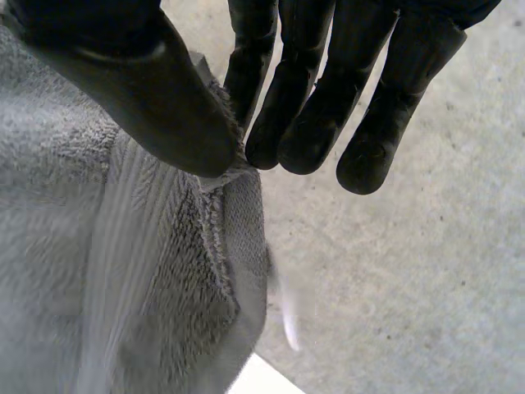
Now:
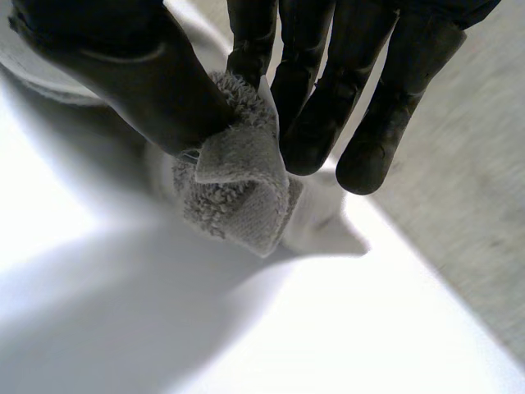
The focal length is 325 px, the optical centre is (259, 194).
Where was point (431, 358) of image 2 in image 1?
out of view
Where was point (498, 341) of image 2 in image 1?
[289, 379]
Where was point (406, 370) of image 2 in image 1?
out of view
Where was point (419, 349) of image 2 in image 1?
out of view
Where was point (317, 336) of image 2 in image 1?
out of view
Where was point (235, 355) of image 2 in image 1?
out of view
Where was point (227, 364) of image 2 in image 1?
out of view
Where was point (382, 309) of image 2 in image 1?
out of view
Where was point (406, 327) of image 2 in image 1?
out of view
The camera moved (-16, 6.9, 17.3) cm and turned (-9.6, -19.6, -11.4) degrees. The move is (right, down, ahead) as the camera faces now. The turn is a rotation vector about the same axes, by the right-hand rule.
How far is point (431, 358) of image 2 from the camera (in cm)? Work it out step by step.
Same point in image 1: out of view, so can't triangulate
Estimated depth ≈ 38.9 cm
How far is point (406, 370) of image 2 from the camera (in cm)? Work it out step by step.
Same point in image 1: out of view, so can't triangulate
Estimated depth ≈ 34.9 cm
